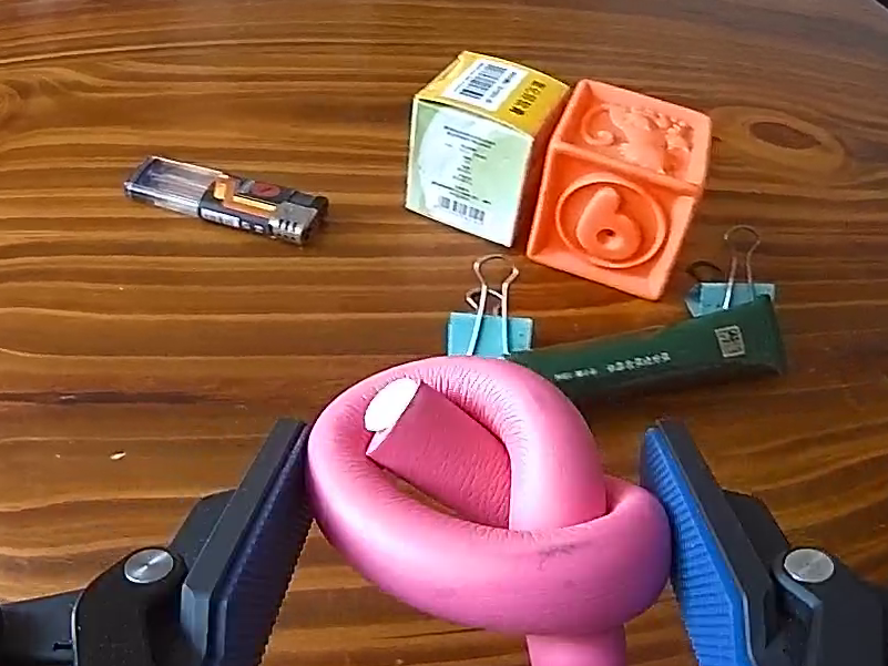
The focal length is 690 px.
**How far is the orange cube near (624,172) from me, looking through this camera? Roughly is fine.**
22 centimeters

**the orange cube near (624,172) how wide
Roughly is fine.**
5 centimeters

